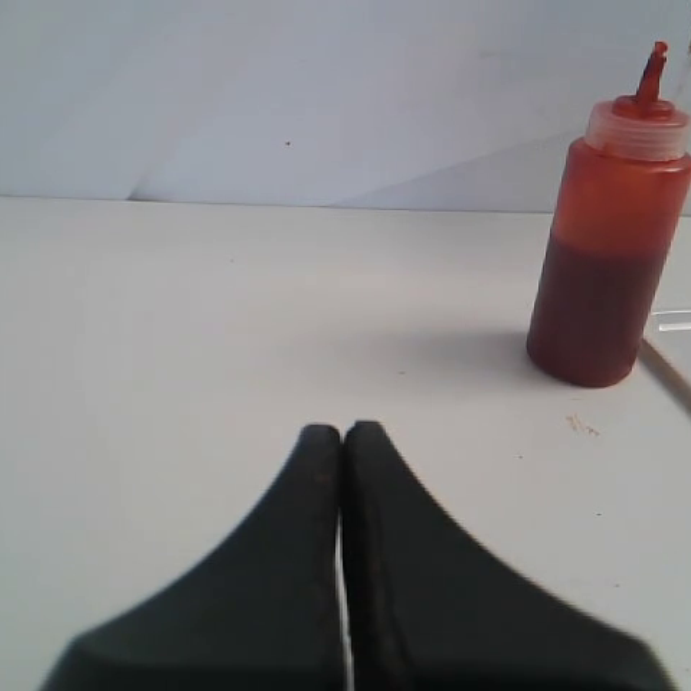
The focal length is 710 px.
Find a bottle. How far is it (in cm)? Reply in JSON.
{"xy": [629, 172], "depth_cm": 38.3}
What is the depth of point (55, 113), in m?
0.616
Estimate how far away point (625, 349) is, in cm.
44.5
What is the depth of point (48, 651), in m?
0.286
